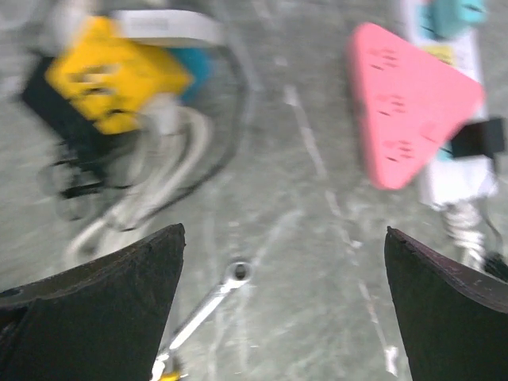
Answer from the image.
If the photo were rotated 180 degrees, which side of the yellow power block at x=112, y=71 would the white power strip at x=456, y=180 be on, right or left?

left

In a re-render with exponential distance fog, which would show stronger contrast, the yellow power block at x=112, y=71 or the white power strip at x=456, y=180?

the yellow power block

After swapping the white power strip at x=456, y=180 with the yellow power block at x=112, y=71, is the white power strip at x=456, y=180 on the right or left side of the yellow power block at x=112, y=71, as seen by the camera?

left

